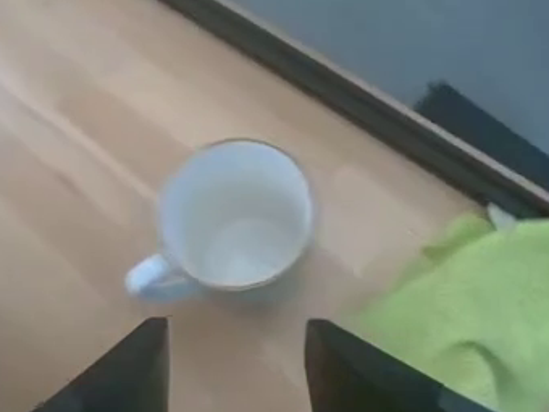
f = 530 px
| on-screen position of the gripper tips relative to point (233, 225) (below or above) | Below |
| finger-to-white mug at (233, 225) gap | 20.0 cm |
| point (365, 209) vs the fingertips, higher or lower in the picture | Higher |
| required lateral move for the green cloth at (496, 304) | Right |
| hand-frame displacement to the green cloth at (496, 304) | 17.7 cm to the right, 8.8 cm down, 20.3 cm forward |
